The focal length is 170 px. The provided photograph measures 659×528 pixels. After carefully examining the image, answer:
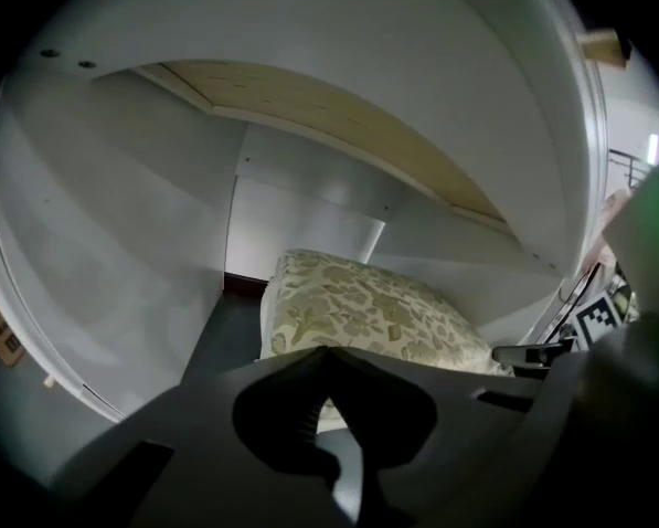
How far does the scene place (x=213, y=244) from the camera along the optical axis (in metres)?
0.46

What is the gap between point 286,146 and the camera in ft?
1.55

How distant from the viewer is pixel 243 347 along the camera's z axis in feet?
1.64

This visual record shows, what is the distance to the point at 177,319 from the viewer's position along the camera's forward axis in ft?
1.01

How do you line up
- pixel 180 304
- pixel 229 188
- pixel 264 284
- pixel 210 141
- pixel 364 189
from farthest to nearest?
1. pixel 264 284
2. pixel 364 189
3. pixel 229 188
4. pixel 180 304
5. pixel 210 141

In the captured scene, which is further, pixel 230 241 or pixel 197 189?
pixel 230 241

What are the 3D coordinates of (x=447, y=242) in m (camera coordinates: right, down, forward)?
(0.301, -0.057, 0.374)

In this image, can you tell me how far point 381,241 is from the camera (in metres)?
0.66

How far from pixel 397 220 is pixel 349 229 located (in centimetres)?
19.2

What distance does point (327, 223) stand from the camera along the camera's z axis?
639mm

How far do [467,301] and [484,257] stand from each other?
3.90 inches

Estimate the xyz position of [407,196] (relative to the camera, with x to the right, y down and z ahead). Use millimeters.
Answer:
(278, -243, 542)

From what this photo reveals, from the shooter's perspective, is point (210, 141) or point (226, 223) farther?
point (226, 223)

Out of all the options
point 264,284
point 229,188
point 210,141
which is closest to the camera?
point 210,141

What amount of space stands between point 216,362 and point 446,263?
0.71 meters

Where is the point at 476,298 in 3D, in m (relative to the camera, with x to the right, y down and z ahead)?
(0.309, 0.071, 0.281)

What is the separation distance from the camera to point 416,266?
467 mm

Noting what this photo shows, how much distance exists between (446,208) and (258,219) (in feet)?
2.01

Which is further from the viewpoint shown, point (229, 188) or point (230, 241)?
point (230, 241)

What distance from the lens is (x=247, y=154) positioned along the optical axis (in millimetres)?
459

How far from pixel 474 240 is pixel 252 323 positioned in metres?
0.76

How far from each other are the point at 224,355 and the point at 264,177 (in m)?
0.60

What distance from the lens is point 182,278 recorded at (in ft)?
1.00
